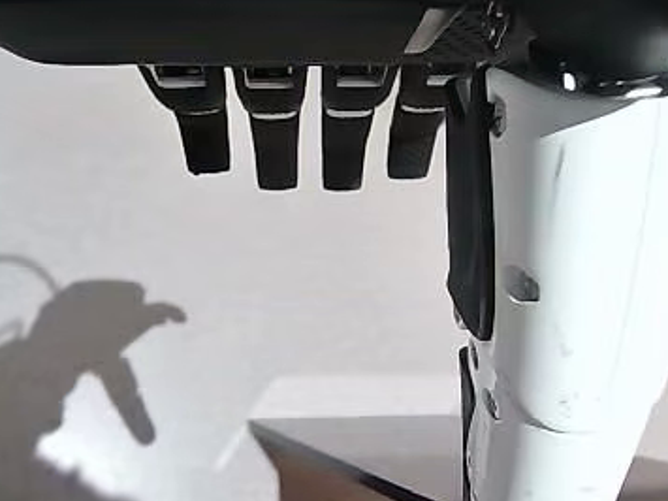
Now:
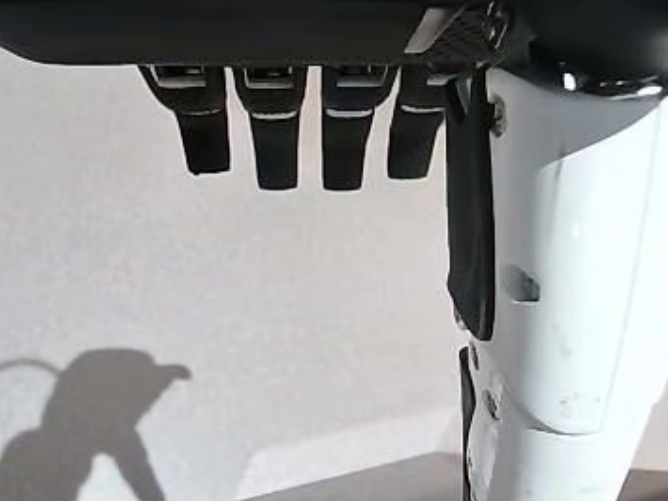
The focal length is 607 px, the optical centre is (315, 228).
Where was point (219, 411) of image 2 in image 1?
[246, 330]
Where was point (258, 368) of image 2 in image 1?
[291, 296]
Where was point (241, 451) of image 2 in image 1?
[262, 372]
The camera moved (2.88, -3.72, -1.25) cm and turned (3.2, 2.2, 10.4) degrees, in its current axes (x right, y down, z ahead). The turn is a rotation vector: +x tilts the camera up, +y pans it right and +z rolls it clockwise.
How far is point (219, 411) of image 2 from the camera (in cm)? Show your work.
Match in image 1: (246, 330)
Lens distortion: small
Without the rotation = (246, 330) rotated by (-3.2, -2.2, -10.4) degrees = (244, 379)
Disparity in y = 379 - 411 = -32 px
Pixels from centre = 379 - 228 = 151 px
Depth = (focal length * move down - pixels from centre * move ahead) / disparity = (607 * (-3.72) - 151 * (-1.25)) / (-32) = (-2258.04 - (-188.75)) / (-32) = -2069.29 / (-32) = 64.7 cm
